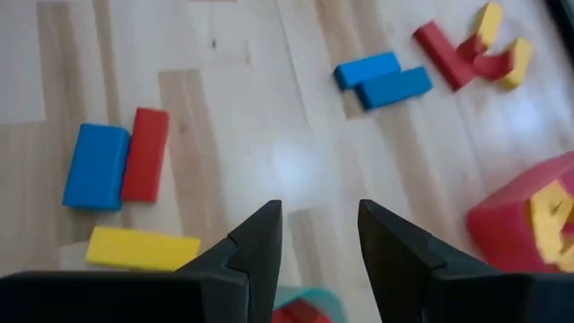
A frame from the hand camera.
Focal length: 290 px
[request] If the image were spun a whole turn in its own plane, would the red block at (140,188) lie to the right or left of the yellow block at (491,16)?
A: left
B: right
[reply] A
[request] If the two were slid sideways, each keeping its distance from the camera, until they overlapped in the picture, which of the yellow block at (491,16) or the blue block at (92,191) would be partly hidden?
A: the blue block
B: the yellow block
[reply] B
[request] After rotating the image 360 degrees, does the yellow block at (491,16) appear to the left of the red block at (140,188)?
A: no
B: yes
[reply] A
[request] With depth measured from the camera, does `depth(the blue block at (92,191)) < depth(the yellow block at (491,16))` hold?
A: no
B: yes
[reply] B
